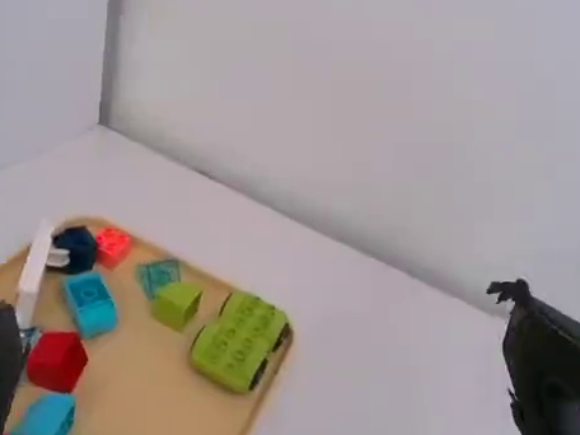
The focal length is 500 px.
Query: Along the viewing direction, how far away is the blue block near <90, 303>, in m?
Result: Roughly 0.430 meters.
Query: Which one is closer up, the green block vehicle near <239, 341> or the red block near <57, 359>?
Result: Closer: the red block
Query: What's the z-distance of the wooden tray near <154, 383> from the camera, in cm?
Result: Its depth is about 40.0 centimeters.
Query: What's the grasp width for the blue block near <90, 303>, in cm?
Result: About 3.7 centimeters.
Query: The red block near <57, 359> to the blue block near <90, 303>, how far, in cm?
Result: The distance is about 6.8 centimeters.
